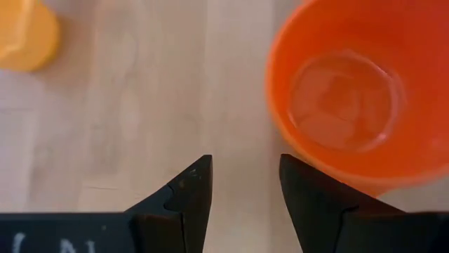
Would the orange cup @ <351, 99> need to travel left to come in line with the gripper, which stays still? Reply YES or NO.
YES
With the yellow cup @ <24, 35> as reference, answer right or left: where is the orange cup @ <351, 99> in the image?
right
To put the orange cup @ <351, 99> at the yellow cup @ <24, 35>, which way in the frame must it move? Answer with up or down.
up
